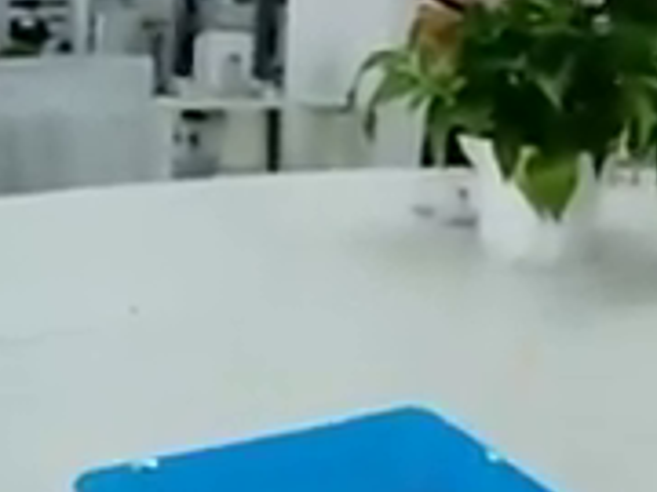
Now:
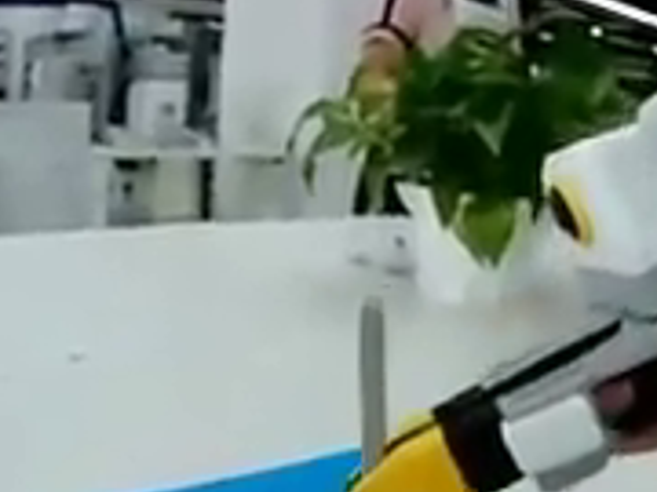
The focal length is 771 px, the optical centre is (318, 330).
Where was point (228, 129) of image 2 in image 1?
[294, 79]
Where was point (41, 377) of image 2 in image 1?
[98, 331]
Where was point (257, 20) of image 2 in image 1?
out of view
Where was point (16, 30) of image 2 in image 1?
out of view
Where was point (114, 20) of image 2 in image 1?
out of view
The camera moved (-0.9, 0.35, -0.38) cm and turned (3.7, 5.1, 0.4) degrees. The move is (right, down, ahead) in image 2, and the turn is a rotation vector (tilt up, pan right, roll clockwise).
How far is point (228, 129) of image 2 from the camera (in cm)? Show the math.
Match in image 1: (294, 79)
Lens distortion: too large to triangulate
Estimated depth ~ 367.7 cm
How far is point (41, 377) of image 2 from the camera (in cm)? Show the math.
Match in image 1: (98, 331)
Lens distortion: too large to triangulate
Estimated depth ~ 56.8 cm
